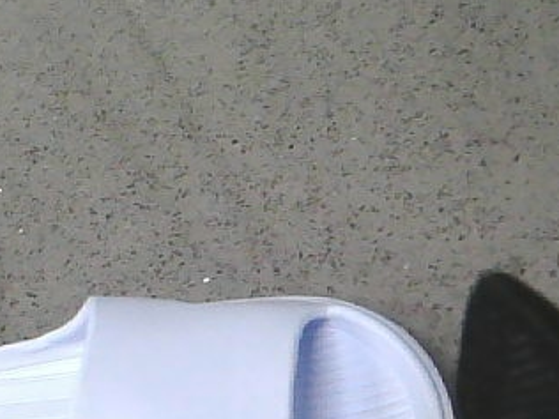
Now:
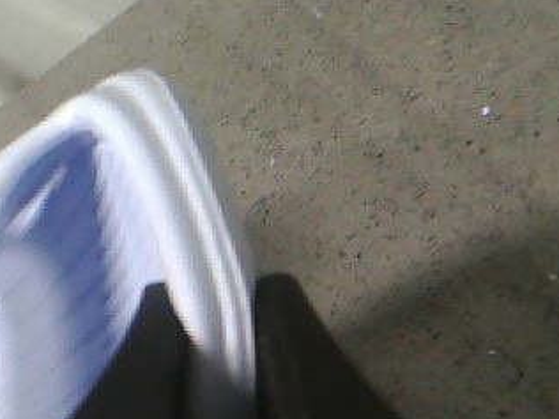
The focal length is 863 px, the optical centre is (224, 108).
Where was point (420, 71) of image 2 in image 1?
[213, 73]
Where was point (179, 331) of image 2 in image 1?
on the gripper
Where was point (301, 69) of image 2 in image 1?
[108, 44]
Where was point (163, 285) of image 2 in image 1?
moved
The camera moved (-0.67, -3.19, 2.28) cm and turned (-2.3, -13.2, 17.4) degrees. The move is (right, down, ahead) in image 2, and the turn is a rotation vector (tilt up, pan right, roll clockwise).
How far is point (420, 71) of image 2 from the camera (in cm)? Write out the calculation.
Match in image 1: (213, 73)
Lens distortion: small
Corrected for the turn = (213, 73) rotated by (2.3, 13.2, -17.4) degrees = (396, 12)
Disparity in y = 12 - 71 = -59 px
Pixels from centre = 12 - 108 = -96 px
Depth = (focal length × move down - pixels from centre × move ahead) / disparity = (863 × (-3.19) - (-96) × 2.28) / (-59) = (-2752.97 - (-218.88)) / (-59) = -2534.09 / (-59) = 43.0 cm
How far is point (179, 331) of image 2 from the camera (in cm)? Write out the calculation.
Match in image 1: it moves with the camera, so can't triangulate
Estimated depth ≈ 9.7 cm
